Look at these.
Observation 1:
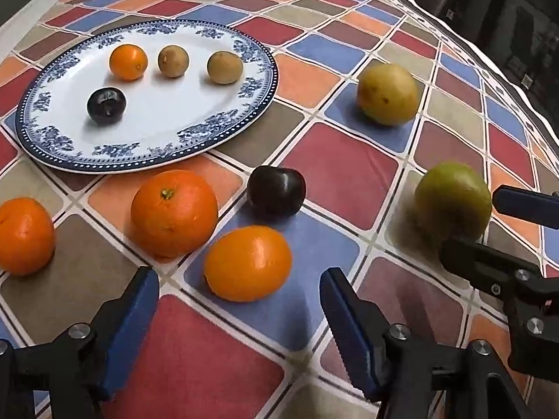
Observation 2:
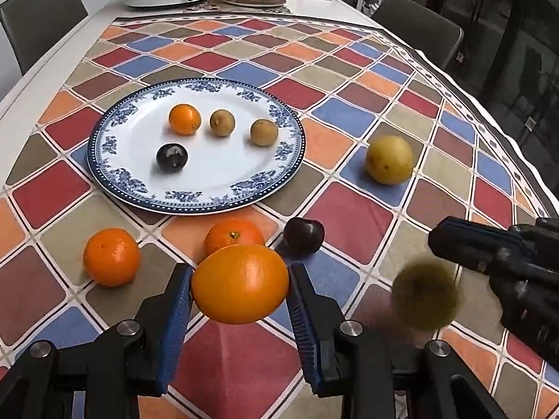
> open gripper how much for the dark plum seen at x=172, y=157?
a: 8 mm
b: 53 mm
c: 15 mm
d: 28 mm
d
